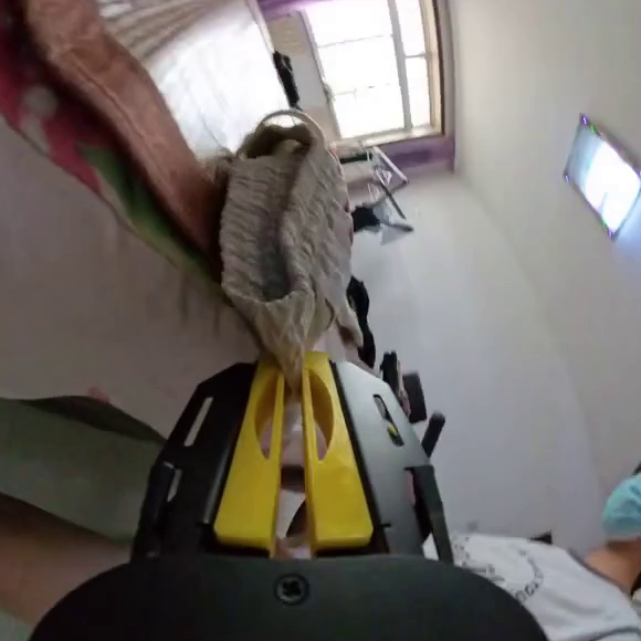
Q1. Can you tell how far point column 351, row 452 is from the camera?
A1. Estimated at 79mm.

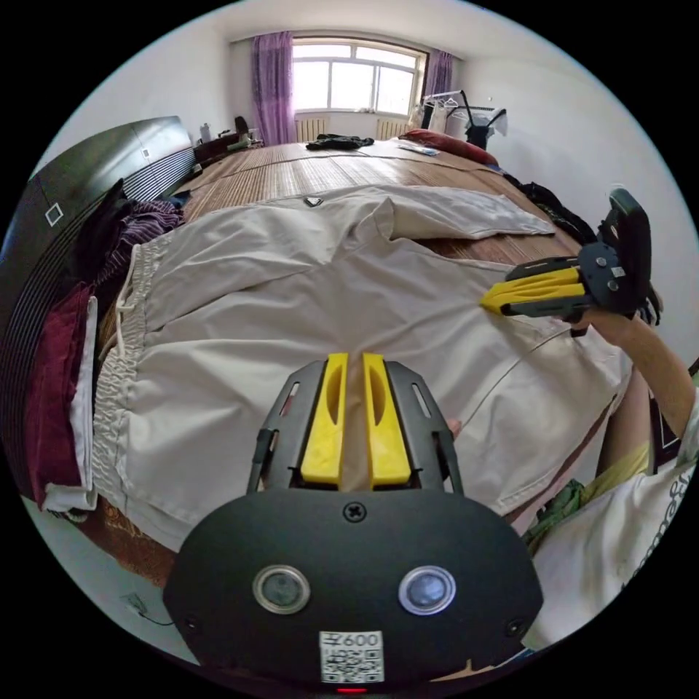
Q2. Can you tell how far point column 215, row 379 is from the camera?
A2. Estimated at 158mm.

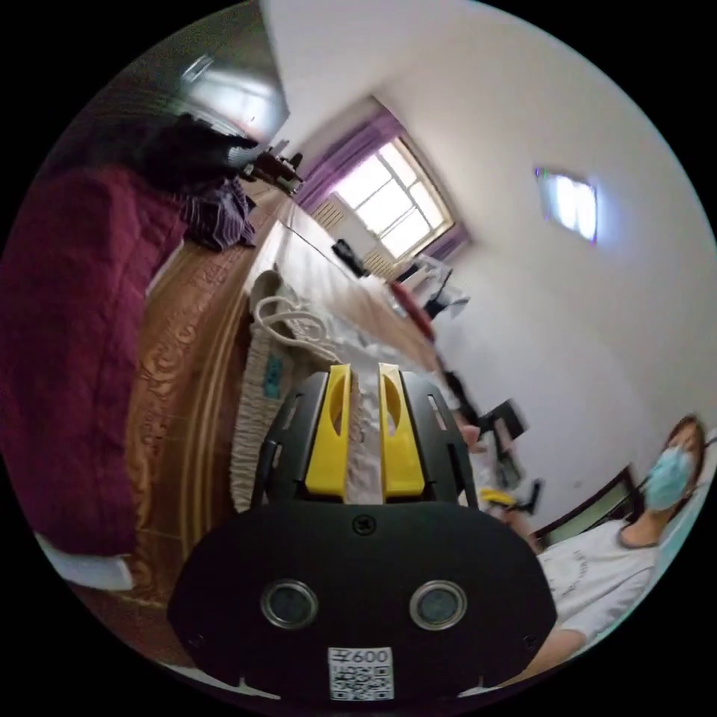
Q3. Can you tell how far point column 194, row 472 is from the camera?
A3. Estimated at 129mm.

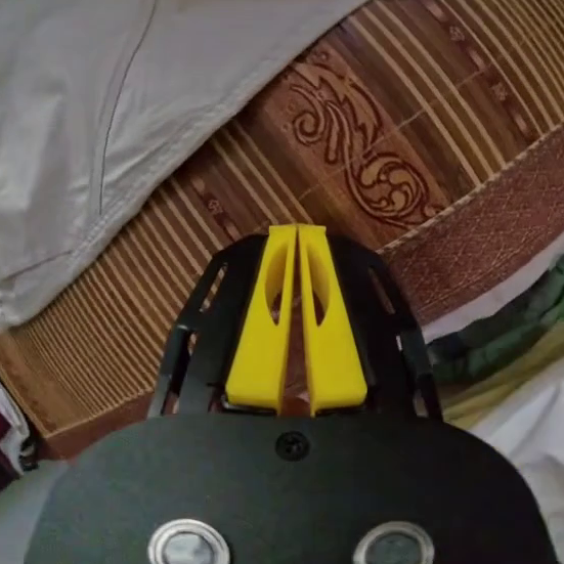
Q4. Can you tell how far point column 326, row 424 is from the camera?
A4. Estimated at 55mm.

